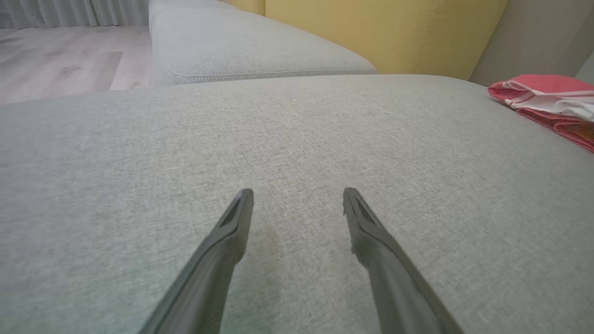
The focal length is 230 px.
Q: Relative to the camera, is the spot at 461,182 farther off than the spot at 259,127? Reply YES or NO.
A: NO
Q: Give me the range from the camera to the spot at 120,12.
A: 2438 mm
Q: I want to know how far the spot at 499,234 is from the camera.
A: 126 mm
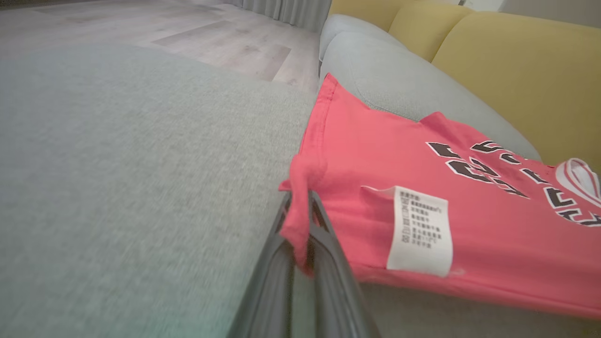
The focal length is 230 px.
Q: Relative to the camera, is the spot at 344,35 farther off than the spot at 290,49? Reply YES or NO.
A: NO
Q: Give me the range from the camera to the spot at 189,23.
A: 1750 mm
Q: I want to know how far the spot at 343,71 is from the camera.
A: 683 mm
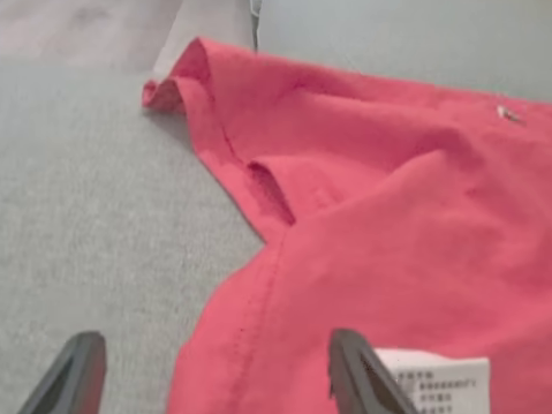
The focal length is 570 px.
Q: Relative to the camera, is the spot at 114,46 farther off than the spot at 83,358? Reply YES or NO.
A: YES
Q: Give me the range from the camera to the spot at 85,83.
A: 332 mm
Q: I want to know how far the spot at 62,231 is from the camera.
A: 197 mm
